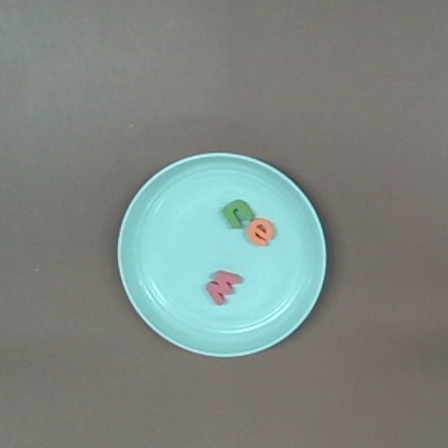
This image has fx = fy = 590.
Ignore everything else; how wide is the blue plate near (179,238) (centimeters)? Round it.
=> Something like 20 cm.
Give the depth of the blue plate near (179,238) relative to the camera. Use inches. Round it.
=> Roughly 23 in.
